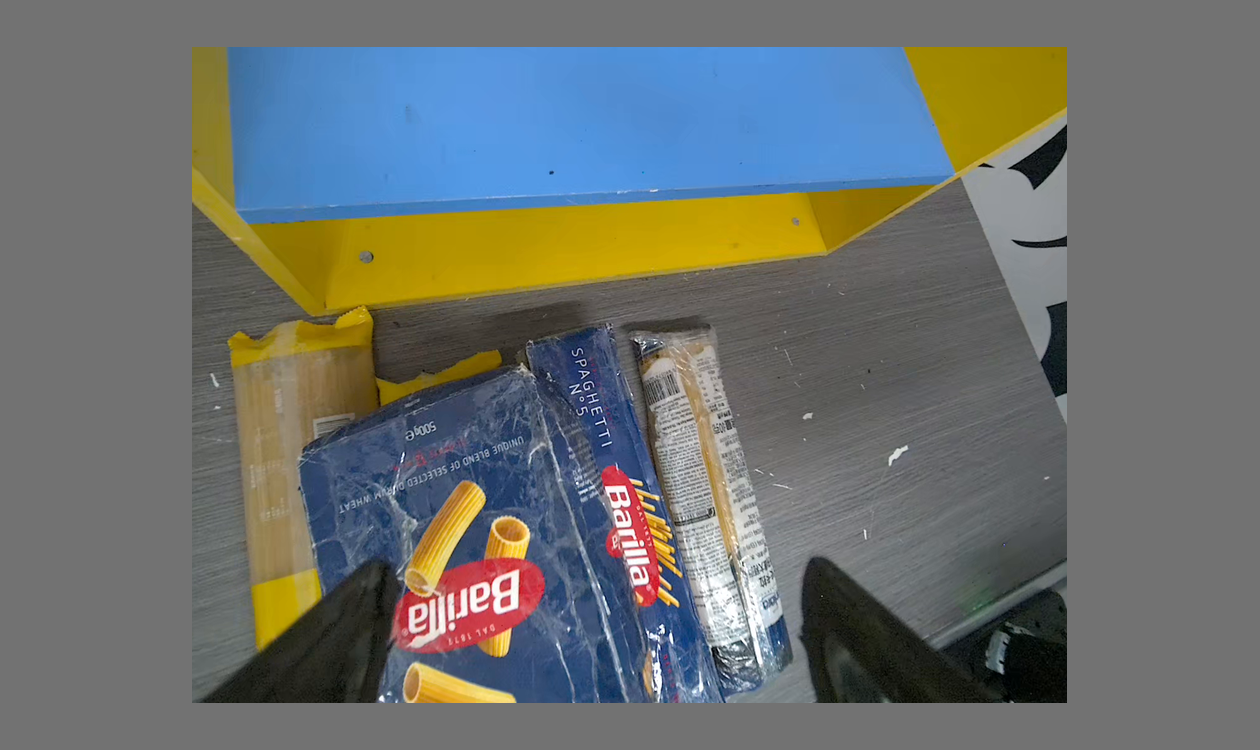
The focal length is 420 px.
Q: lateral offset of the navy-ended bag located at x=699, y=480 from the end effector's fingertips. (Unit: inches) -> right 3.5 inches
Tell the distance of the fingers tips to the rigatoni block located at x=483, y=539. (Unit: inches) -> around 5.7 inches
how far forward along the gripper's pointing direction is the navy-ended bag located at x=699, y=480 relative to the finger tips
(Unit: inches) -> around 7.7 inches
